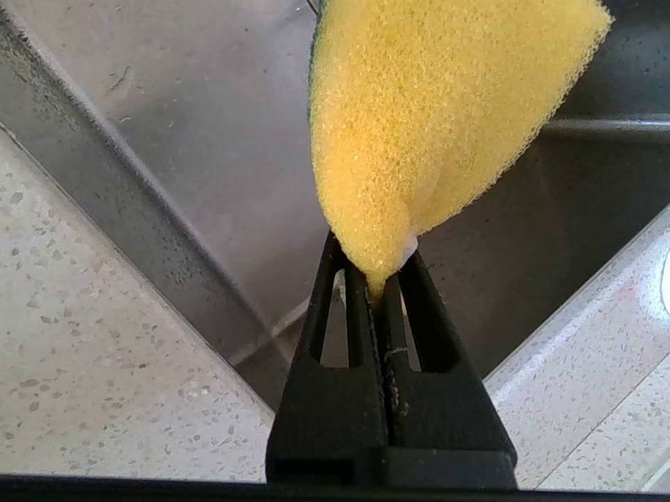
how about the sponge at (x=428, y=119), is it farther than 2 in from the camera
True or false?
True.
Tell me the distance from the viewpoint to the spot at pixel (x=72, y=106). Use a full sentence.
Looking through the camera, the spot at pixel (x=72, y=106) is about 12.8 in away.
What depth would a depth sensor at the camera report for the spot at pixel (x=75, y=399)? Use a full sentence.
By my estimate, the spot at pixel (x=75, y=399) is 7.2 in from the camera.
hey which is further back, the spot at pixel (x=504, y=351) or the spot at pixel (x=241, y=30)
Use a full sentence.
Of the spot at pixel (x=504, y=351) and the spot at pixel (x=241, y=30), the more remote from the camera is the spot at pixel (x=241, y=30).
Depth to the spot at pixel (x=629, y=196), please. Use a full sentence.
From the lens, the spot at pixel (x=629, y=196) is about 14.1 in away.
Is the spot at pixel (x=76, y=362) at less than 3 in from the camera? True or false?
False.
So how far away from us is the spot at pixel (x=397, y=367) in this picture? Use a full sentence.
The spot at pixel (x=397, y=367) is at a depth of 3.3 in.
